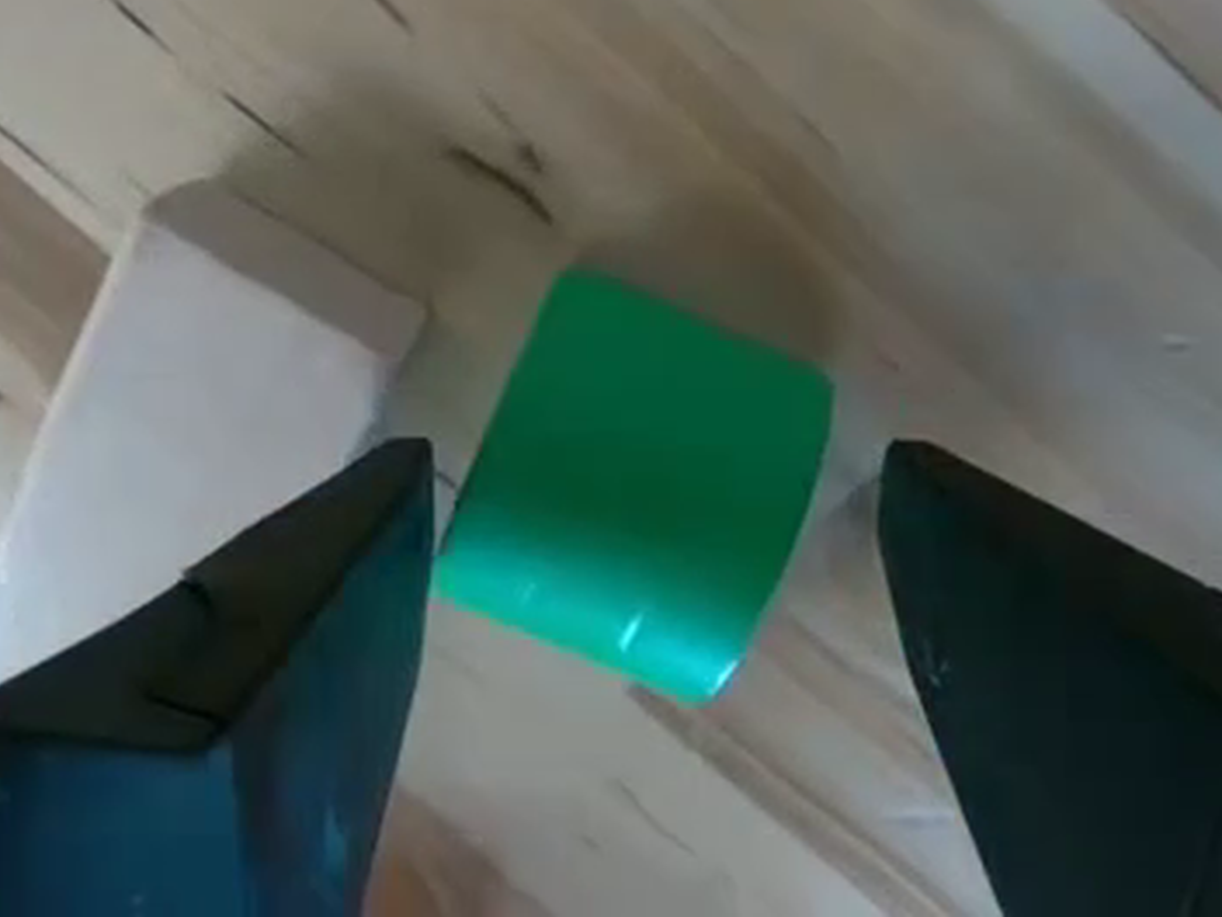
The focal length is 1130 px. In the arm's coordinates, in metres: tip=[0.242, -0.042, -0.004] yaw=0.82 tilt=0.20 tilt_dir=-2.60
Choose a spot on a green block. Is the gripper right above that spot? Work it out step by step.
Green block: at (630, 491)
Spot straight below the gripper: (678, 498)
Error right in the picture ≈ -0.003 m
Error up in the picture ≈ 0.005 m
Picture right, in the arm's axes = (cos(yaw), sin(yaw)) = (cos(0.82), sin(0.82)) = (0.682, 0.731)
Picture up, in the arm's axes = (-sin(yaw), cos(yaw)) = (-0.731, 0.682)
Move = error right * picture right + error up * picture up = -0.003 * (0.682, 0.731) + 0.005 * (-0.731, 0.682) = (-0.006, 0.001) m
Goal = tip + move = (0.242, -0.042) + (-0.006, 0.001) = (0.236, -0.041) m
Length of the move = sqrt((-0.006)^2 + 0.001^2) = 0.006 m
Lined up (within 0.02 m)? 0.006 < 0.02, so yes
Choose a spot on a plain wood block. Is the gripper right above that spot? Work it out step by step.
Plain wood block: at (164, 449)
Spot straight below the gripper: (678, 498)
Error right in the picture ≈ -0.053 m
Error up in the picture ≈ 0.003 m
Picture right, in the arm's axes = (cos(yaw), sin(yaw)) = (cos(0.82), sin(0.82)) = (0.682, 0.731)
Picture up, in the arm's axes = (-sin(yaw), cos(yaw)) = (-0.731, 0.682)
Move = error right * picture right + error up * picture up = -0.053 * (0.682, 0.731) + 0.003 * (-0.731, 0.682) = (-0.038, -0.037) m
Goal = tip + move = (0.242, -0.042) + (-0.038, -0.037) = (0.204, -0.079) m
Length of the move = sqrt((-0.038)^2 + (-0.037)^2) = 0.053 m
Lined up (within 0.02 m)? 0.053 >= 0.02, so no
